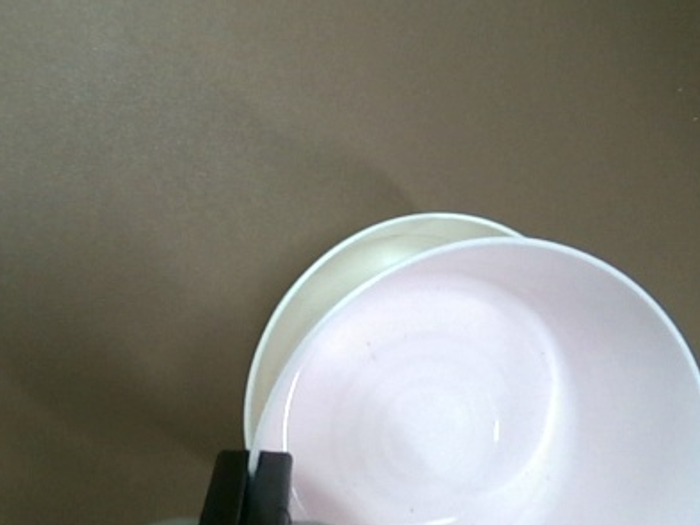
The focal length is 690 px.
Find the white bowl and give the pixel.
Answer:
[350, 271]

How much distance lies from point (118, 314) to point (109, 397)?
0.028 meters

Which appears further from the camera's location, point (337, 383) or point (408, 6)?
point (408, 6)

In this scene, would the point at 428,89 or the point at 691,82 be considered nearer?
the point at 428,89

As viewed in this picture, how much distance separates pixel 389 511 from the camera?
209 mm

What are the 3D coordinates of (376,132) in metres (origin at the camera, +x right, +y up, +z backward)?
(0.009, 0.047, -0.247)

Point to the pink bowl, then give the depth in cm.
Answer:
(487, 429), 21.3 cm

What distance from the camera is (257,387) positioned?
231 millimetres

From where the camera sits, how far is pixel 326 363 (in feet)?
0.661

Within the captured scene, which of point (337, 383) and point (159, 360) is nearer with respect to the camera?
point (337, 383)

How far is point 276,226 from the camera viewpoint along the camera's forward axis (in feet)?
0.783

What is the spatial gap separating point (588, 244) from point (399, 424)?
0.386ft

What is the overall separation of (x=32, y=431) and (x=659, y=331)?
0.187 m

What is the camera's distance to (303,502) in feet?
0.654

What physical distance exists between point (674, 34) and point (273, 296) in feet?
0.632

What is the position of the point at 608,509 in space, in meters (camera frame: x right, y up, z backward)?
(0.069, -0.067, -0.194)

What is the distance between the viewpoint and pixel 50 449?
0.221 metres

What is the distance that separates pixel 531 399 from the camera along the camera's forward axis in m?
0.211

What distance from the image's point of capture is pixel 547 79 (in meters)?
0.267
